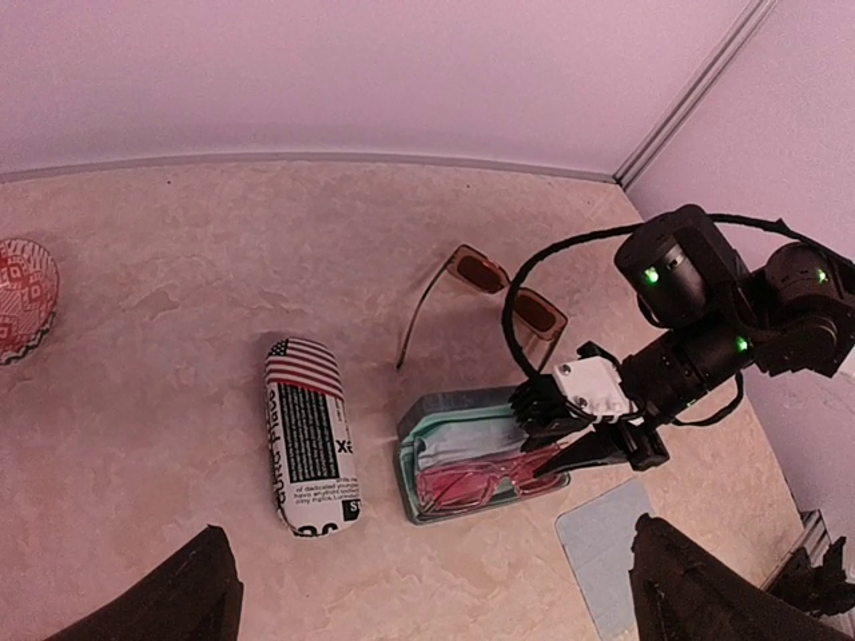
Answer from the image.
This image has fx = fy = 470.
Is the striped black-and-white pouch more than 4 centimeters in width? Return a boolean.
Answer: True
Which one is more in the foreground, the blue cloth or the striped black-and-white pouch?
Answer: The striped black-and-white pouch is in front.
